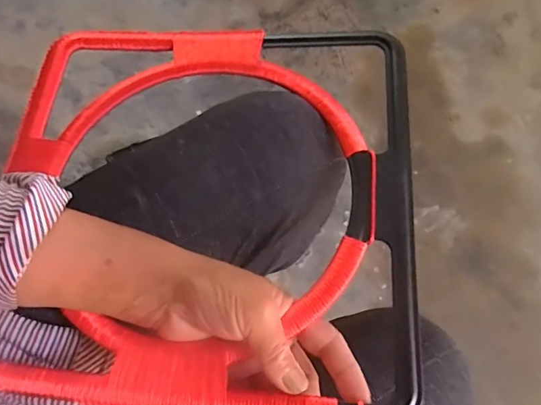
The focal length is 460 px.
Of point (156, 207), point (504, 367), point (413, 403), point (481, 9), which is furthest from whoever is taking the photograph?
point (481, 9)

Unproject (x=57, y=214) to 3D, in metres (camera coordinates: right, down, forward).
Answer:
(-0.144, 0.009, 0.301)

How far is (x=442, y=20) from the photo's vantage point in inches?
38.22

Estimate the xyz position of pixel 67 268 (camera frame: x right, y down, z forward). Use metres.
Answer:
(-0.133, 0.044, 0.291)

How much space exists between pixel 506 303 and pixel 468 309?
0.068 m

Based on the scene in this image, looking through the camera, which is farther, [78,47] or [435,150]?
[435,150]

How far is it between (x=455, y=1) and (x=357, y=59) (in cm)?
24.6

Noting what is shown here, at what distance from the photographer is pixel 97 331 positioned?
0.319m

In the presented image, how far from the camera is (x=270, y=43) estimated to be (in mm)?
435

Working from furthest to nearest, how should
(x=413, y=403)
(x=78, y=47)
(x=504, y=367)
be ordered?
(x=504, y=367) > (x=78, y=47) > (x=413, y=403)

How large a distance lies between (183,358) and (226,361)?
29 millimetres

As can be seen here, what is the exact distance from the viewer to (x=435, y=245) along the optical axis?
0.786 metres

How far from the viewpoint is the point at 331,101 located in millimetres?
398

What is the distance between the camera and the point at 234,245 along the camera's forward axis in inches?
14.56

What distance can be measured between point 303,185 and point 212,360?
15.0 centimetres

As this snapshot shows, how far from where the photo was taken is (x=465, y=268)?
78.4cm

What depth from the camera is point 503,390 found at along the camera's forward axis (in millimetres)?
728

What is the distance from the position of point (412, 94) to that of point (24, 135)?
2.308ft

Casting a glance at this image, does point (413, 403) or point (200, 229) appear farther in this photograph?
point (200, 229)

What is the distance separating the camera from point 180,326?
1.019 ft

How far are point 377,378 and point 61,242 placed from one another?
0.255 metres

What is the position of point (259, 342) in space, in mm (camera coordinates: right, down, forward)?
(-8, 89, 291)

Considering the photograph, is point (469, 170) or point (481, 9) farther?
point (481, 9)
